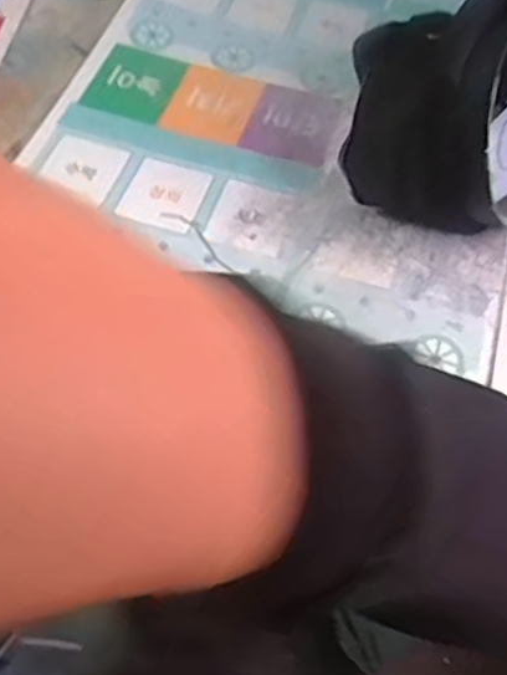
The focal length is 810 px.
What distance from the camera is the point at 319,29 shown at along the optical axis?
0.794m

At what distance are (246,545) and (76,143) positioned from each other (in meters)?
0.565

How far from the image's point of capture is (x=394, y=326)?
579 millimetres

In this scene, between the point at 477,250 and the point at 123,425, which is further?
the point at 477,250

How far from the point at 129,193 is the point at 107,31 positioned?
0.690ft

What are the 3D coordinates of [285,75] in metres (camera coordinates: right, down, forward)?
(0.029, -0.242, 0.729)

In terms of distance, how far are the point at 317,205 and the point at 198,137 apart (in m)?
0.127

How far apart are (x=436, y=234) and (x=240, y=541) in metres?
0.515

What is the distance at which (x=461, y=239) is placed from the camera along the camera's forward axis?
2.046 ft

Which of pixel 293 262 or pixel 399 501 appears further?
pixel 293 262

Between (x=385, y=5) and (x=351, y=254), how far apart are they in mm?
358

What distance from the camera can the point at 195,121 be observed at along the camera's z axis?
0.693 m

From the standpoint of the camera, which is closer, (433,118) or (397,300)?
(433,118)

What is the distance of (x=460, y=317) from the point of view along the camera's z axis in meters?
0.583

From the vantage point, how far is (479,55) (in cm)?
52.8

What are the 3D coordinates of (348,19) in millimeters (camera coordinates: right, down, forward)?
(96, -323, 796)

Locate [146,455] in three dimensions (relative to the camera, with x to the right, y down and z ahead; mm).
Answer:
(-18, 19, 135)

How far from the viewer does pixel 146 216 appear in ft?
2.044

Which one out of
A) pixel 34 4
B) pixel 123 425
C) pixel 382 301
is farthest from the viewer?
pixel 34 4

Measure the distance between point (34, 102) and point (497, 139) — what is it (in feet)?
1.292

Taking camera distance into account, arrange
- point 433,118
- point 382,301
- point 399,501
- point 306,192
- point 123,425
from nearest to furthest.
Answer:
point 123,425, point 399,501, point 433,118, point 382,301, point 306,192

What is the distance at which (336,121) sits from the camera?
27.64 inches

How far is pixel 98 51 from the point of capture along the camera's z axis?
73.0cm
